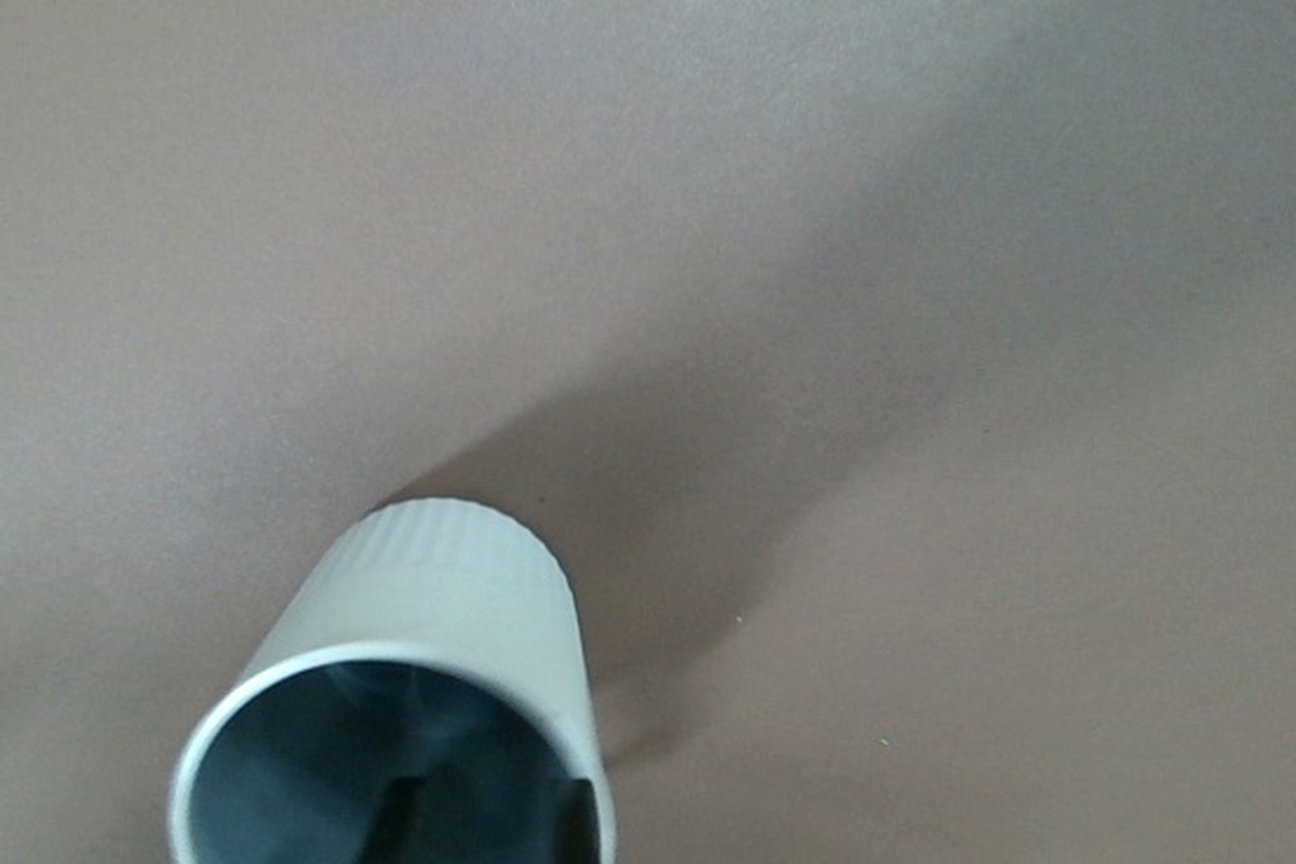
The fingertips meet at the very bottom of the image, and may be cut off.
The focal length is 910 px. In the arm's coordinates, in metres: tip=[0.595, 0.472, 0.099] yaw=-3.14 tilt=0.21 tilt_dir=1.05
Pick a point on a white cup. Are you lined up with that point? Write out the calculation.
White cup: pixel (421, 656)
Going straight down, the gripper lands at: (544, 606)
Gap right in the picture ≈ -0.010 m
Gap up in the picture ≈ 0.035 m, after correcting for the viewing angle (in raw pixels, the point is below the landing spot)
Picture right, in the arm's axes = (cos(yaw), sin(yaw)) = (cos(-3.14), sin(-3.14)) = (-1.000, -0.002)
Picture up, in the arm's axes = (-sin(yaw), cos(yaw)) = (0.002, -1.000)
Move = gap right × picture right + gap up × picture up = -0.010 × (-1.000, -0.002) + 0.035 × (0.002, -1.000) = (0.010, -0.035) m
New position = tip + move = (0.595, 0.472) + (0.010, -0.035) = (0.605, 0.437) m
Distance to move = √(0.010² + (-0.035)²) = 0.036 m
Lined up (within 0.02 m)? 0.036 ≥ 0.02, so no
